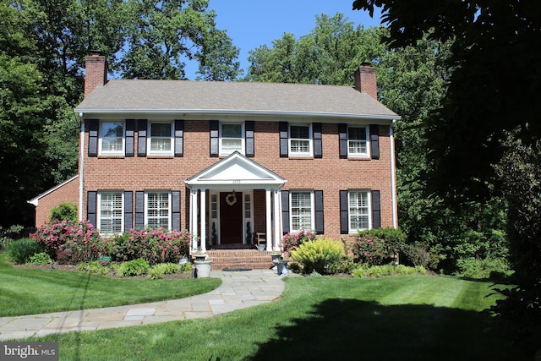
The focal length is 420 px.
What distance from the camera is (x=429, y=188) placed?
3854mm

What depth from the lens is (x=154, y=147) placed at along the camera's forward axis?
52.4ft

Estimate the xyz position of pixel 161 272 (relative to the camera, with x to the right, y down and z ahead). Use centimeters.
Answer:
(-312, 263, 1187)

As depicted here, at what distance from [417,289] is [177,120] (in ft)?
34.3

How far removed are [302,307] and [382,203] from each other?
10317 millimetres

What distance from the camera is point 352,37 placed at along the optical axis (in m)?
35.4

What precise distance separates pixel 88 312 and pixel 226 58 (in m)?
29.6

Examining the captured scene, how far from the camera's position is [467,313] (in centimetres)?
728

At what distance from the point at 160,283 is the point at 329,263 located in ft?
17.7

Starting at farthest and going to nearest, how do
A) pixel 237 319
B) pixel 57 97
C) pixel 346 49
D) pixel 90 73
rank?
pixel 346 49, pixel 57 97, pixel 90 73, pixel 237 319

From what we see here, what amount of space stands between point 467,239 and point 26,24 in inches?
1136

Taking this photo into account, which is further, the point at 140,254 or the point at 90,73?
the point at 90,73

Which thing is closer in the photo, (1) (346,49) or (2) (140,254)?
(2) (140,254)

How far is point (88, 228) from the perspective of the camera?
1452 cm

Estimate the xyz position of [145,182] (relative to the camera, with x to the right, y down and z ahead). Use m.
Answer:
(-4.68, 0.06, 15.63)

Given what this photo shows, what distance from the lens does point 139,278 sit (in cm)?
1167

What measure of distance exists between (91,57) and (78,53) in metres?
13.7

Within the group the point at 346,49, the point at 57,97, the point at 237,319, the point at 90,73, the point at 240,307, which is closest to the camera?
the point at 237,319

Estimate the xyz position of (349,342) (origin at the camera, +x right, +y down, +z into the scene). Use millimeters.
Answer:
(1045, 2145, 5504)

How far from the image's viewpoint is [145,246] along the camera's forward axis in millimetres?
14078

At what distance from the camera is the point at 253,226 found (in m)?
16.8

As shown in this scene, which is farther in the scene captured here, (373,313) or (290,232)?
(290,232)

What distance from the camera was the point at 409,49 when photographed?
23203mm
